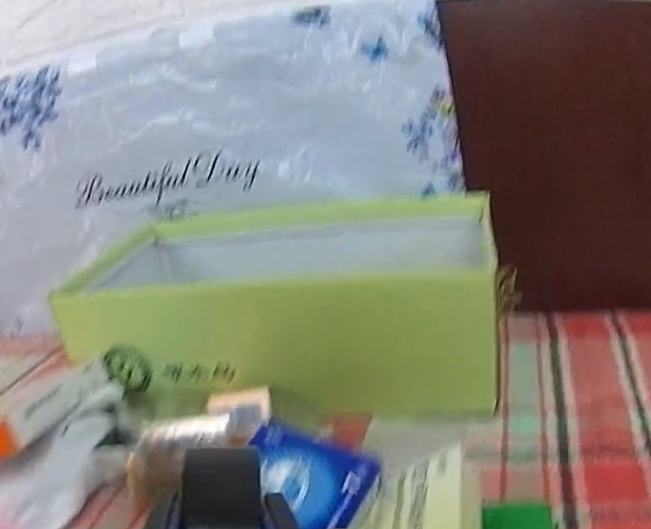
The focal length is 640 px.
In this picture, how far from the camera is the spot at column 319, row 337?
(A) 77.8 centimetres
(B) 35.6 centimetres
(C) 16.3 centimetres
Answer: B
Does the spot at column 167, row 111 sit beyond the 24 centimetres mark from the camera?
(A) Yes
(B) No
Answer: A
how far away is the spot at column 200, row 366 from the camera in this shot
(A) 24.9 centimetres
(B) 38.1 centimetres
Answer: B
